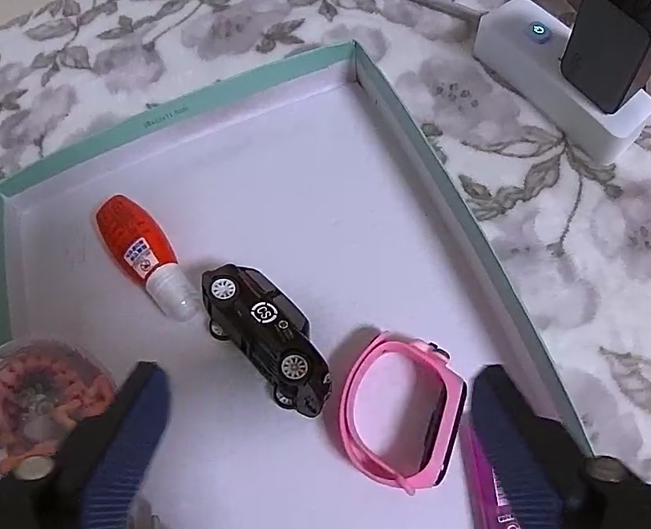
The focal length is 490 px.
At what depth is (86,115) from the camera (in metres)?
0.291

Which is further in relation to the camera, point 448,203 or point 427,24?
point 427,24

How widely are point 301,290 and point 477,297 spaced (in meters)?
0.082

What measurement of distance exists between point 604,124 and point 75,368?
290mm

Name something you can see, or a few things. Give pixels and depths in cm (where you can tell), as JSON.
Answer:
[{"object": "pink watch", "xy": [407, 417], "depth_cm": 20.5}, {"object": "flowered tabletop", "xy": [163, 25], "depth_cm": 32.0}, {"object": "black toy car", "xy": [267, 337], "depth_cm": 19.2}, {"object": "purple tube", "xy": [503, 522]}, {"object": "teal-rimmed box lid", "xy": [475, 225], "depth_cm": 20.8}, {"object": "orange glue bottle", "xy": [140, 251], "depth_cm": 22.3}]

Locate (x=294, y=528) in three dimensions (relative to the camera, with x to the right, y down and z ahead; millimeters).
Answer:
(-13, 113, 189)

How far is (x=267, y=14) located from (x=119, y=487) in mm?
318

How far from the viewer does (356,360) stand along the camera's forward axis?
217 millimetres

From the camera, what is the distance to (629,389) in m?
0.201

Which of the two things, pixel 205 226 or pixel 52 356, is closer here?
pixel 52 356

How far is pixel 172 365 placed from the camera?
22.1cm

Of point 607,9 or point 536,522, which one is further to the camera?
point 607,9

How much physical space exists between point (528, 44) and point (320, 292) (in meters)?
0.189

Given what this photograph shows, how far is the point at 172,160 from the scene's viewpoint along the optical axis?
0.267m

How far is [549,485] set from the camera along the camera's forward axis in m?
0.069

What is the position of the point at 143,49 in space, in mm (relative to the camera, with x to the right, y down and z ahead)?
(-130, -152, 311)

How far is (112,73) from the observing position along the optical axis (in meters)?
0.305

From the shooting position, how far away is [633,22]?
17.4 cm
